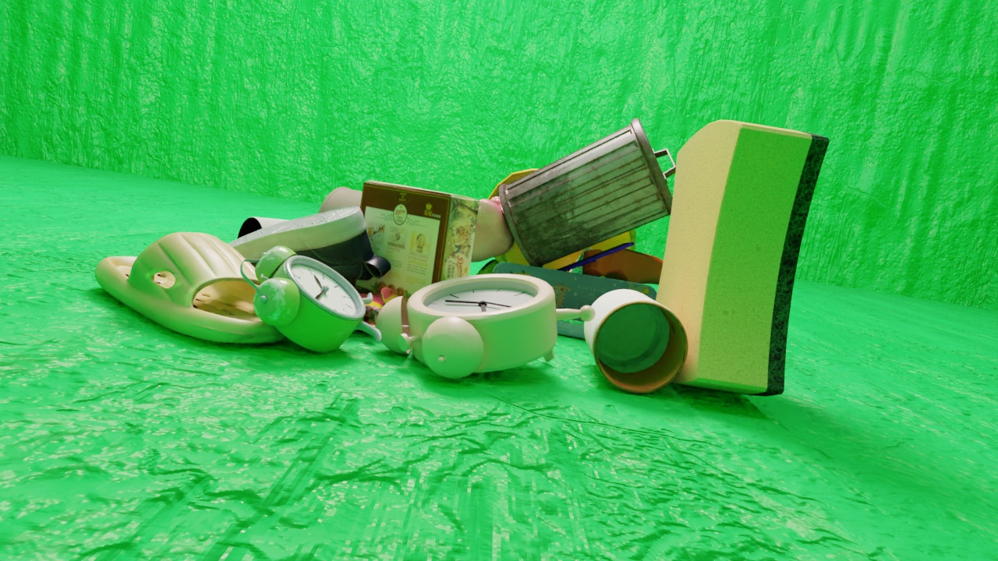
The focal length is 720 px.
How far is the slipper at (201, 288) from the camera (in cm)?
65.6
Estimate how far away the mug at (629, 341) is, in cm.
66.8
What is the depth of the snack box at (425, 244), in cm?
75.1
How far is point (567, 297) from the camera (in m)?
0.84
